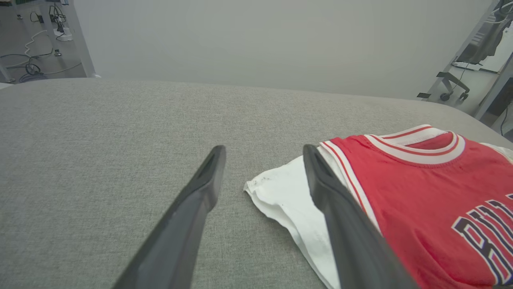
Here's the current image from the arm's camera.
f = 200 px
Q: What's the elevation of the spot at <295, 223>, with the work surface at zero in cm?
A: Its height is 1.8 cm.
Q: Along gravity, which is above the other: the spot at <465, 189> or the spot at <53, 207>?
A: The spot at <465, 189> is higher.
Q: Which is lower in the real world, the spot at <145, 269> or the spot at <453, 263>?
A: The spot at <453, 263> is lower.
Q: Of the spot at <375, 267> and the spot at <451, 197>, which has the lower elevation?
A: It's the spot at <451, 197>.
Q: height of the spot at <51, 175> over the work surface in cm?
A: It's 0.0 cm up.
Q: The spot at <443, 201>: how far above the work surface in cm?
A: It's 1.5 cm up.
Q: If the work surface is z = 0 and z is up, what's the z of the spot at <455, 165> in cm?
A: It's 2.9 cm up.
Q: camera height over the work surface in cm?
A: It's 16.8 cm up.
